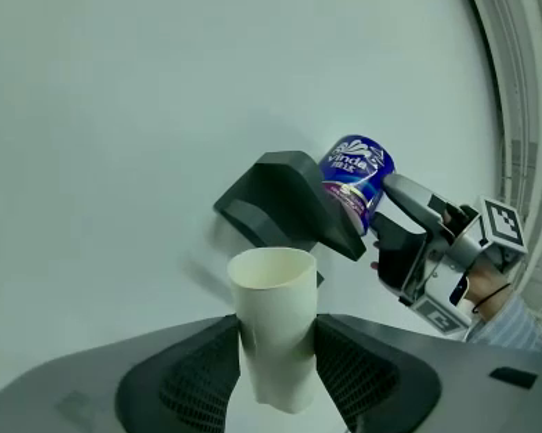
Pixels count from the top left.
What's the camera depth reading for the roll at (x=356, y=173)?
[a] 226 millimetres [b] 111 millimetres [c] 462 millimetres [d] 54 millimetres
a
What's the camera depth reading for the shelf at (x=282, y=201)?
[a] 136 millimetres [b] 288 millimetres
b
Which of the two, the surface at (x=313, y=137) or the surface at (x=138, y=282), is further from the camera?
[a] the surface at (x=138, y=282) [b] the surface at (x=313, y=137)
b
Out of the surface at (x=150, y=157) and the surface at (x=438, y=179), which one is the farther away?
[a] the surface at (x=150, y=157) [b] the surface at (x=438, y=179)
b
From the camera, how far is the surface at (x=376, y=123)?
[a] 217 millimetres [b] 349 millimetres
b
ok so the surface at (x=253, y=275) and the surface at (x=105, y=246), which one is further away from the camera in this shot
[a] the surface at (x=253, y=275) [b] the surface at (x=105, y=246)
b
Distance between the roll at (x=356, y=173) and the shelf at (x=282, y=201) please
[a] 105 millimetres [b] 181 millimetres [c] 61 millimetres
a
